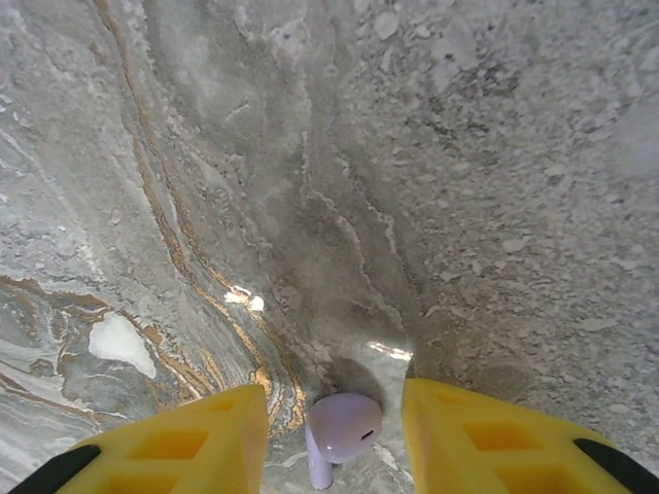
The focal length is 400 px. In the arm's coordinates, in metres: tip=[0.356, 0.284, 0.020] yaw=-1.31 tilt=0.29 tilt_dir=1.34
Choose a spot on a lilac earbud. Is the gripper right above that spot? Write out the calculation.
Lilac earbud: pixel (344, 422)
Going straight down, the gripper lands at: (335, 399)
Gap right in the image ≈ 0.003 m
Gap up in the image ≈ -0.003 m
Image right, in the arm's axes = (cos(yaw), sin(yaw)) = (cos(-1.31), sin(-1.31)) = (0.258, -0.966)
Image up, in the arm's axes = (-sin(yaw), cos(yaw)) = (0.966, 0.258)
Move = gap right · image right + gap up · image up = 0.003 · (0.258, -0.966) + (-0.003) · (0.966, 0.258) = (-0.002, -0.004) m
Goal = tip + move = (0.356, 0.284) + (-0.002, -0.004) = (0.354, 0.280) m
Distance to move = √((-0.002)² + (-0.004)²) = 0.004 m
Lined up (within 0.02 m)? 0.004 < 0.02, so yes
